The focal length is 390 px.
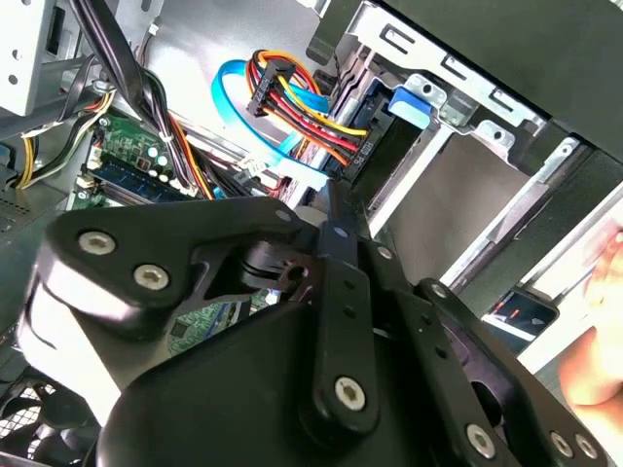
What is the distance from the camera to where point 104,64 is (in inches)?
7.77

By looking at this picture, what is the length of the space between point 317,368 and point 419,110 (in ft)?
0.375

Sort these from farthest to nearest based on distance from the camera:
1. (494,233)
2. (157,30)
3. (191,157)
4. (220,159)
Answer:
(220,159) > (157,30) > (191,157) > (494,233)

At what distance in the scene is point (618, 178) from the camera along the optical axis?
14.6 centimetres

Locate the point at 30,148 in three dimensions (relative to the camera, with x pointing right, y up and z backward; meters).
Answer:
(-0.209, 0.062, -0.284)

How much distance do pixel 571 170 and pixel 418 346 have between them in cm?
11.2

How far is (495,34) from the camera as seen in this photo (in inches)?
4.93

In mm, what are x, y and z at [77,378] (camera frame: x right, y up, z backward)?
(-44, -28, -72)

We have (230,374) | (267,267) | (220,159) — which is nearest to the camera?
(230,374)

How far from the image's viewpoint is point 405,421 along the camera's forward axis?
2.87 inches

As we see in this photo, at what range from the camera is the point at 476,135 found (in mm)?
162

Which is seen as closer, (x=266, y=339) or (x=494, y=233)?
(x=266, y=339)

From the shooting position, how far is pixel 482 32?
0.411 ft

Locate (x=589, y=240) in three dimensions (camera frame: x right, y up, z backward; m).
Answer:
(0.262, -0.009, -0.358)

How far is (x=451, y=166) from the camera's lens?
0.267m

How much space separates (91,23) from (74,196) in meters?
0.218

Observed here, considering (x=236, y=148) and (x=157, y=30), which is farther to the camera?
(x=236, y=148)

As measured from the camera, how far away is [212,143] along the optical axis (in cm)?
32.1

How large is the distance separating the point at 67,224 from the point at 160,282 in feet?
0.069

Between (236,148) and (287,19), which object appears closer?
(287,19)

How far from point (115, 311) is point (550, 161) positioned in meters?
0.160

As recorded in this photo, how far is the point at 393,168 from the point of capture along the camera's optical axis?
170mm

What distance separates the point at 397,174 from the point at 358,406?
0.407 ft
